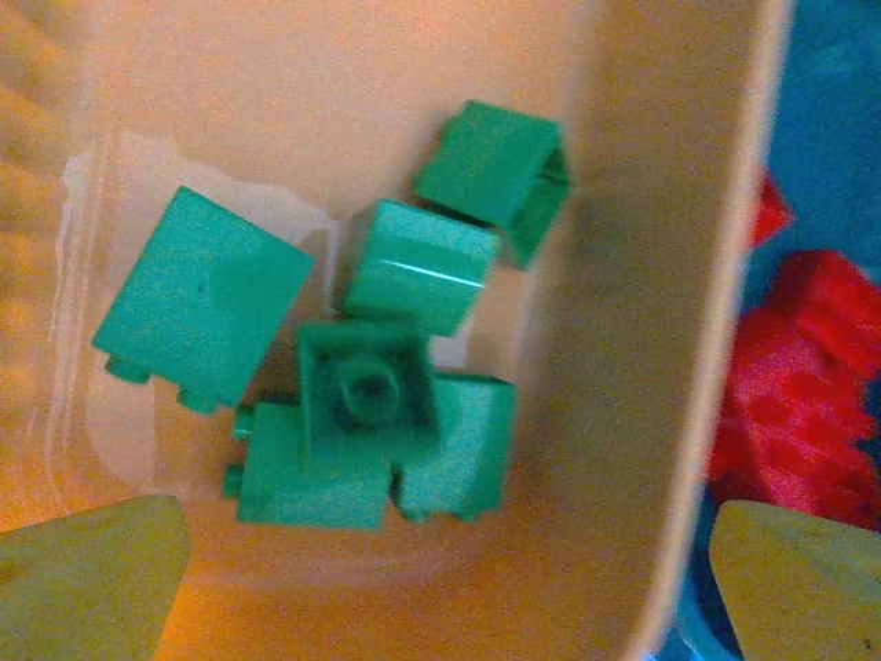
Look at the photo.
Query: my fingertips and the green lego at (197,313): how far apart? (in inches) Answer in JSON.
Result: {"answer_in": 2.7}
